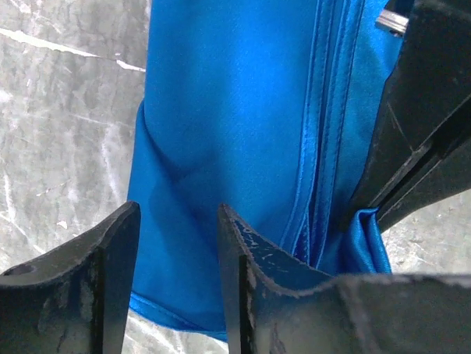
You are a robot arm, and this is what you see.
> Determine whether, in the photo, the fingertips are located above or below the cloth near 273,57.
below
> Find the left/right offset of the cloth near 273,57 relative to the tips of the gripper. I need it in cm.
right: 4.7
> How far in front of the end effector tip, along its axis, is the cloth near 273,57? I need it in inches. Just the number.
2.7
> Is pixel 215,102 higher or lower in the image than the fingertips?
higher
